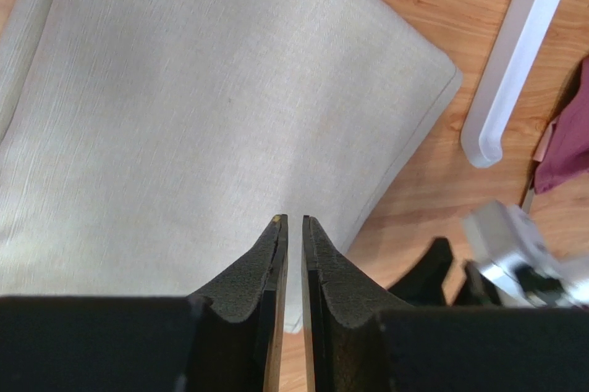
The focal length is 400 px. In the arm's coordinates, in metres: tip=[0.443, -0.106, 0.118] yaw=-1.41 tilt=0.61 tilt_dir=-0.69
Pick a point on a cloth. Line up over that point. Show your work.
Cloth: pixel (173, 115)
Where the gripper would land: (210, 129)
Gap right in the image ≈ -0.019 m
Gap up in the image ≈ 0.012 m
Image right, in the arm's axes = (cos(yaw), sin(yaw)) = (cos(-1.41), sin(-1.41)) = (0.160, -0.987)
Image up, in the arm's axes = (-sin(yaw), cos(yaw)) = (0.987, 0.160)
Move = gap right * image right + gap up * image up = -0.019 * (0.160, -0.987) + 0.012 * (0.987, 0.160) = (0.009, 0.021) m
Goal = tip + move = (0.443, -0.106) + (0.009, 0.021) = (0.452, -0.085) m
Distance to move = sqrt(0.009^2 + 0.021^2) = 0.023 m
Lined up before the move (within 0.02 m)? 0.023 >= 0.02, so no
